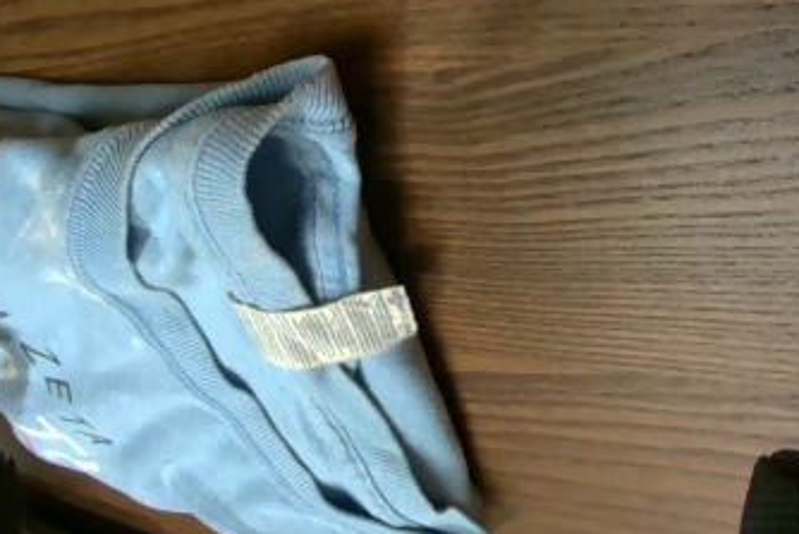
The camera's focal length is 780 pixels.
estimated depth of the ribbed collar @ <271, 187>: 181 millimeters
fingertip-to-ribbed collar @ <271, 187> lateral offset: left: 26 millimeters
